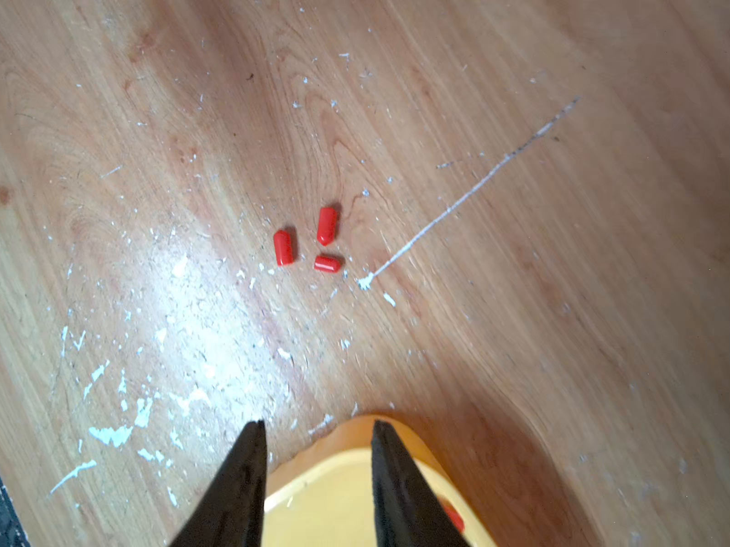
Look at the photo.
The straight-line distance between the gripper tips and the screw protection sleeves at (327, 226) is 14.2cm.
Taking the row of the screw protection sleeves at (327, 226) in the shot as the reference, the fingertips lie below it.
